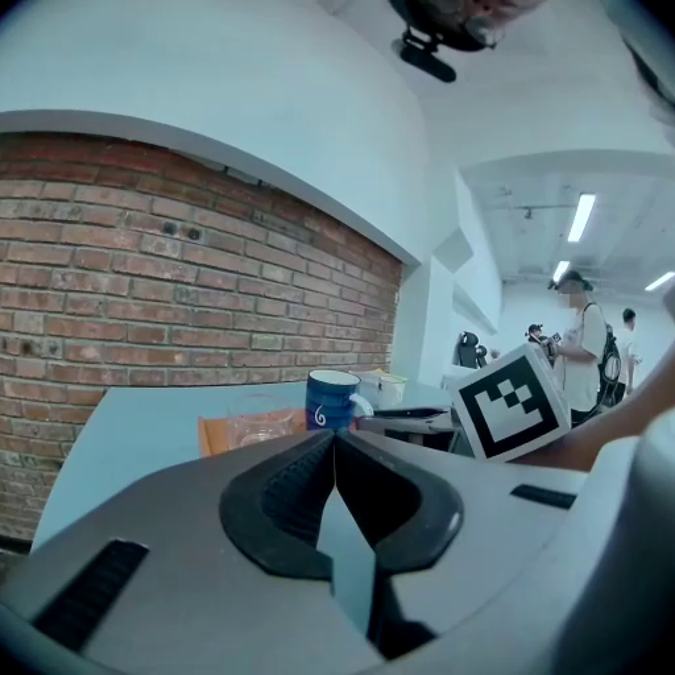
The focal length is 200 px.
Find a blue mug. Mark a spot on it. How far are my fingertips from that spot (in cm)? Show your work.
Where the fingertips would meet: at (343, 427), depth ≈ 11.0 cm
Blue mug: at (332, 400), depth ≈ 24.5 cm
Ahead = object depth - fingertip depth = 24.5 - 11.0 = 13.5 cm
Right of the fingertips ≈ -0.4 cm
Down from the fingertips ≈ 2.8 cm
Total distance = sqrt(ahead^2 + right^2 + down^2) = sqrt(13.5^2 + (-0.4)^2 + 2.8^2) = 13.8 cm
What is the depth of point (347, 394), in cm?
24.9
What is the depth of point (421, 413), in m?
0.20
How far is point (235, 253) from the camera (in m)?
0.55
